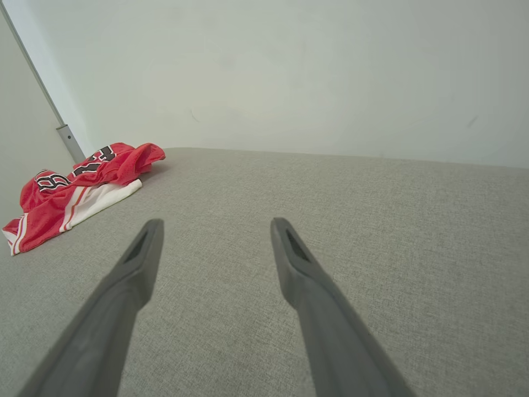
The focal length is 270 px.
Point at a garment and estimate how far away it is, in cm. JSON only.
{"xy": [73, 193], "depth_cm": 37.5}
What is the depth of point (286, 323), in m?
0.18
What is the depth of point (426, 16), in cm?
35.4
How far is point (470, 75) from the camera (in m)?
0.36
